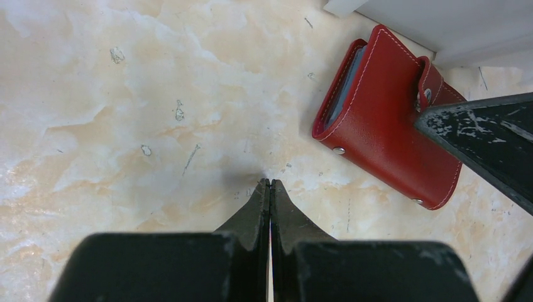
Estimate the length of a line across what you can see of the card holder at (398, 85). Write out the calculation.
True size: about 7.3 cm
Edges: (369, 172), (433, 66)
Size in pixels = sqrt((433 - 369)^2 + (172 - 66)^2) = 124 px
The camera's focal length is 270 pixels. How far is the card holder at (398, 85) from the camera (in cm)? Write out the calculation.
Distance = focal length * true size / size in pixels = 270 * 7.3 / 124 = 15.9 cm
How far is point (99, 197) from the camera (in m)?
0.13
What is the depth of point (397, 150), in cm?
16.1
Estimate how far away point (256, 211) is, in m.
0.10
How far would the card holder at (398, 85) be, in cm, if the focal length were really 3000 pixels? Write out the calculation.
Distance = focal length * true size / size in pixels = 3000 * 7.3 / 124 = 176.6 cm
